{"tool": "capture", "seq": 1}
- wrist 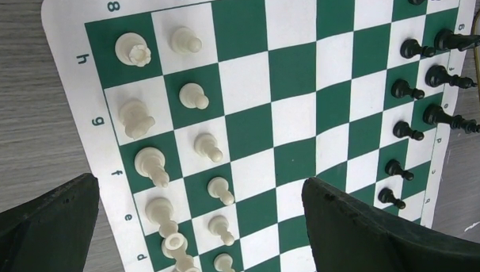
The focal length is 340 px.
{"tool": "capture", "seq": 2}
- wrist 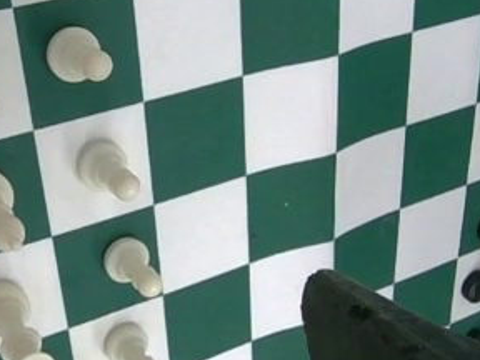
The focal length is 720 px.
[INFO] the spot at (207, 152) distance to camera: 9.8 inches
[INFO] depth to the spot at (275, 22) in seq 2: 9.6 inches
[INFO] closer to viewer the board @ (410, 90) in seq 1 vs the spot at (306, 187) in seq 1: The spot at (306, 187) in seq 1
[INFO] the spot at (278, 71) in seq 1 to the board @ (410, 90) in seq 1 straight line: 4.9 inches
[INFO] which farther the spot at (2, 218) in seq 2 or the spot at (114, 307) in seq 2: The spot at (114, 307) in seq 2
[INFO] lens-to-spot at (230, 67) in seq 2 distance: 9.5 inches
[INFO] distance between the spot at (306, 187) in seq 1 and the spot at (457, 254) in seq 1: 3.2 inches
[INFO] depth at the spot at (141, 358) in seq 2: 9.9 inches
